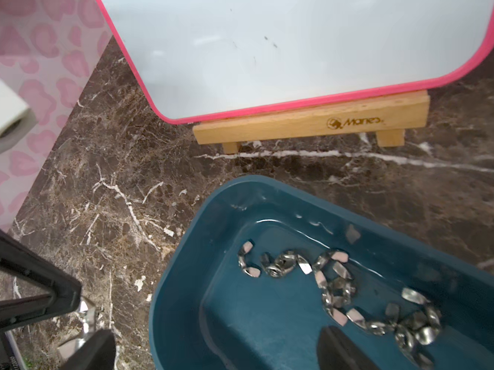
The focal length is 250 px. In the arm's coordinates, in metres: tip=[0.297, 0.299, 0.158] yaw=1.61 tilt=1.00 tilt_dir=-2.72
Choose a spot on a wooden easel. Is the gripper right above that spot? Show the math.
Wooden easel: pixel (313, 124)
Where the gripper would land: (298, 336)
Error right in the picture ≈ 0.045 m
Error up in the picture ≈ 0.145 m
Picture right, in the arm's axes = (cos(yaw), sin(yaw)) = (cos(1.61), sin(1.61)) = (-0.039, 0.999)
Picture up, in the arm's axes = (-sin(yaw), cos(yaw)) = (-0.999, -0.039)
Move = error right × picture right + error up × picture up = 0.045 × (-0.039, 0.999) + 0.145 × (-0.999, -0.039) = (-0.147, 0.039) m
Goal = tip + move = (0.297, 0.299) + (-0.147, 0.039) = (0.150, 0.338) m
Length of the move = √((-0.147)² + 0.039²) = 0.152 m
Lined up (within 0.02 m)? 0.152 ≥ 0.02, so no
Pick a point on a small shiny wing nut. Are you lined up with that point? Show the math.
Small shiny wing nut: pixel (86, 313)
Where the gripper would land: (298, 336)
Error right in the picture ≈ -0.283 m
Error up in the picture ≈ 0.019 m
Picture right, in the arm's axes = (cos(yaw), sin(yaw)) = (cos(1.61), sin(1.61)) = (-0.039, 0.999)
Picture up, in the arm's axes = (-sin(yaw), cos(yaw)) = (-0.999, -0.039)
Move = error right × picture right + error up × picture up = -0.283 × (-0.039, 0.999) + 0.019 × (-0.999, -0.039) = (-0.008, -0.283) m
Goal = tip + move = (0.297, 0.299) + (-0.008, -0.283) = (0.289, 0.016) m
Length of the move = √((-0.008)² + (-0.283)²) = 0.283 m
Lined up (within 0.02 m)? 0.283 ≥ 0.02, so no
